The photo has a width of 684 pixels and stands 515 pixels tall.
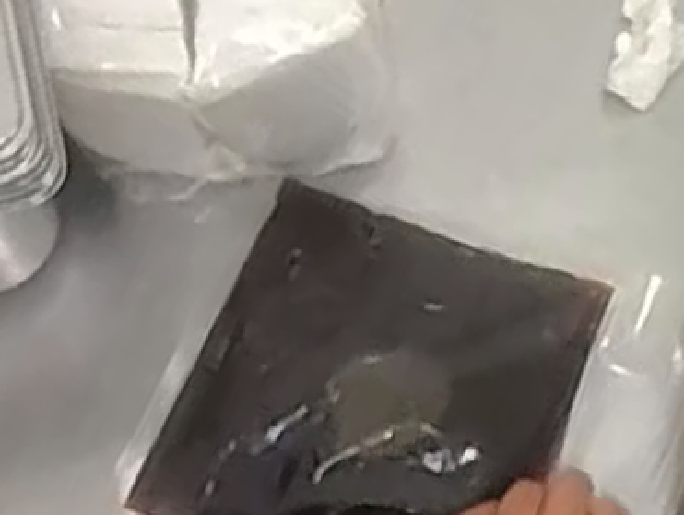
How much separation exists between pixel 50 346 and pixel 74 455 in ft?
0.18

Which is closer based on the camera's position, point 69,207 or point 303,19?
point 303,19

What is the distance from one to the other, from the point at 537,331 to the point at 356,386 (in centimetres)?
8.4

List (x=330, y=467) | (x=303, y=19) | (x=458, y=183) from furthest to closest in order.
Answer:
(x=458, y=183)
(x=330, y=467)
(x=303, y=19)

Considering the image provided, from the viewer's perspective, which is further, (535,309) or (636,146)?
(636,146)

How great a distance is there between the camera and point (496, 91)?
26.07 inches

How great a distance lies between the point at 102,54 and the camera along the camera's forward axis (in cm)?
52.1

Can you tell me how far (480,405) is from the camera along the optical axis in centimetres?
57.9

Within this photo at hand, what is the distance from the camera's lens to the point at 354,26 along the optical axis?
51.5 centimetres

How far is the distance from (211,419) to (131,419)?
3.7 centimetres

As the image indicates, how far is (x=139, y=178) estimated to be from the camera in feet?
2.07

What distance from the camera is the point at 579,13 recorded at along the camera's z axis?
0.68 meters

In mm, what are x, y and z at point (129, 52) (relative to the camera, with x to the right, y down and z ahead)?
(-85, -82, 523)

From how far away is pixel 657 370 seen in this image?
0.59 meters

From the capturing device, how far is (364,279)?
592 millimetres

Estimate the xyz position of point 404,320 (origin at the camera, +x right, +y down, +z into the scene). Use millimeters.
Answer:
(28, 28, 586)

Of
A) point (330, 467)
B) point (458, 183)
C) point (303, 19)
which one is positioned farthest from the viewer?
point (458, 183)

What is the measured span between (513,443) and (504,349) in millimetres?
41

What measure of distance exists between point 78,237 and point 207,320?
77 millimetres

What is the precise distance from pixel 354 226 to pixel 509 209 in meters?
0.08

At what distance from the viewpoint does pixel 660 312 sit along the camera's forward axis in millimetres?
597

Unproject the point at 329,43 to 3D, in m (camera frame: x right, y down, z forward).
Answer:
(-0.005, -0.085, 0.515)

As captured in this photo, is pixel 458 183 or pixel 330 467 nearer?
pixel 330 467
